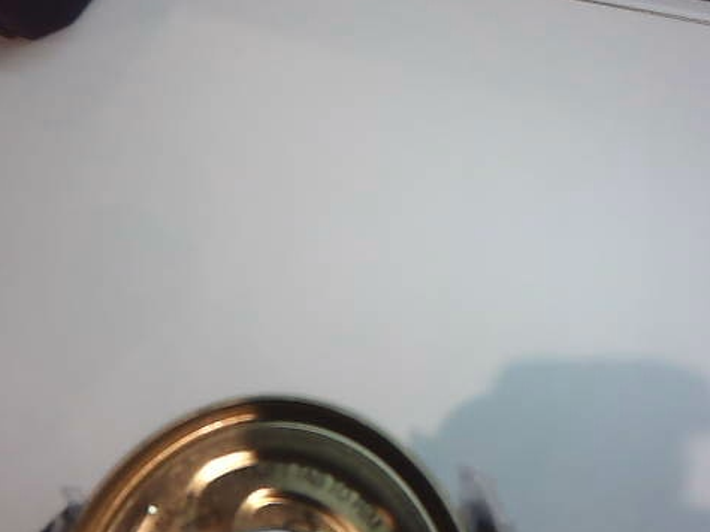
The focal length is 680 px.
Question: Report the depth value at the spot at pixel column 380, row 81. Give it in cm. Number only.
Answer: 40.1

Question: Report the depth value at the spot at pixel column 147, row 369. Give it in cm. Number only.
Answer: 36.9

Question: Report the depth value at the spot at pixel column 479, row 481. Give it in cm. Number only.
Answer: 29.5

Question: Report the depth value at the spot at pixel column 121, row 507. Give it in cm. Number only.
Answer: 9.0

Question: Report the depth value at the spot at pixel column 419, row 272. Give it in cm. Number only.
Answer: 34.3

